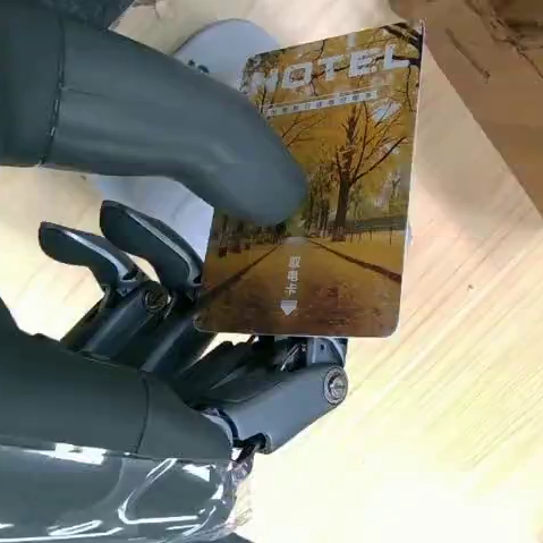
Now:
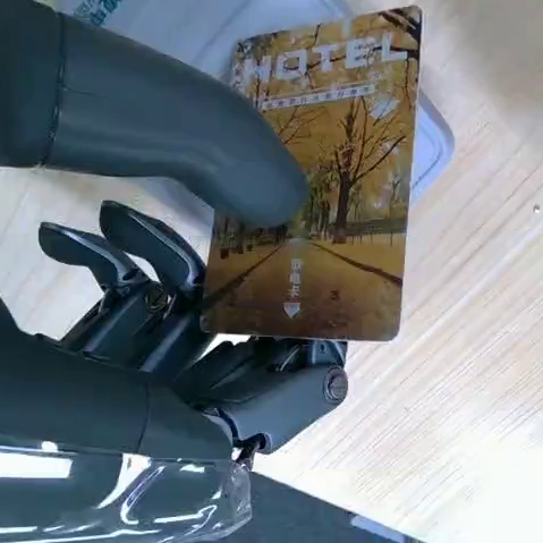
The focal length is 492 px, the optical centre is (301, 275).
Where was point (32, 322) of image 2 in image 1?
hidden
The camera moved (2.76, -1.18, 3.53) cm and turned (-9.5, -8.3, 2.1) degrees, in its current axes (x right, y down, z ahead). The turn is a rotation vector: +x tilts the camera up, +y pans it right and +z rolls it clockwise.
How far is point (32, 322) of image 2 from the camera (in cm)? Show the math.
In image 1: hidden, so can't triangulate
Depth by eye ≈ 21.7 cm
